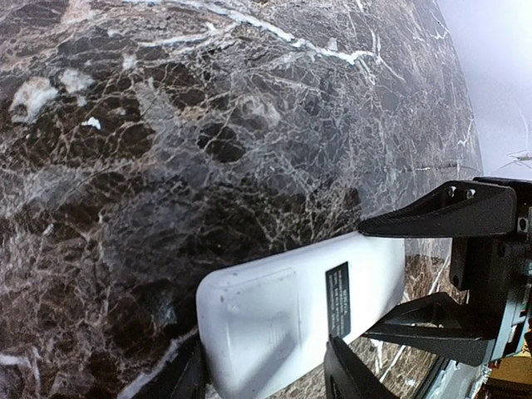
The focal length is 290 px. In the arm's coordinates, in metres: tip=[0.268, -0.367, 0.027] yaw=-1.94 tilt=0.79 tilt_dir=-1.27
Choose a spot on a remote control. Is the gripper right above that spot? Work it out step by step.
Remote control: at (287, 312)
Where the gripper would land: (265, 351)
Gap right in the picture ~ 0.009 m
Gap up in the picture ~ 0.014 m
Picture right, in the arm's axes = (cos(yaw), sin(yaw)) = (cos(-1.94), sin(-1.94)) = (-0.361, -0.933)
Picture up, in the arm's axes = (-sin(yaw), cos(yaw)) = (0.933, -0.361)
Move = gap right * picture right + gap up * picture up = 0.009 * (-0.361, -0.933) + 0.014 * (0.933, -0.361) = (0.010, -0.013) m
Target = tip + move = (0.268, -0.367) + (0.010, -0.013) = (0.278, -0.380) m
Distance to move = sqrt(0.010**2 + (-0.013)**2) = 0.016 m
Lined up (within 0.02 m)? 0.016 < 0.02, so yes
